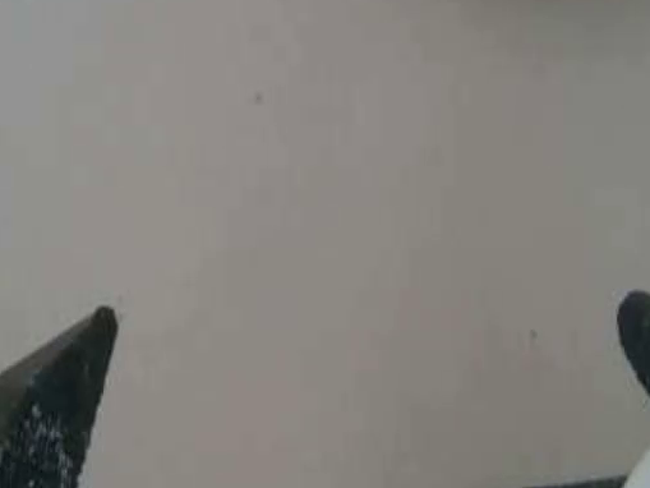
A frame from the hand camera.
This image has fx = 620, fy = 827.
How far are point (17, 13) and point (263, 242) from each other, in cm?
Answer: 19.5 cm
What depth does the camera see point (225, 340) at, in cm?
Answer: 48.4 cm
What is the depth value of point (540, 26), in cm?
Answer: 41.1 cm
Determine whether point (263, 242) is positioned farther from the camera than point (17, 13). Return a boolean.
Answer: true
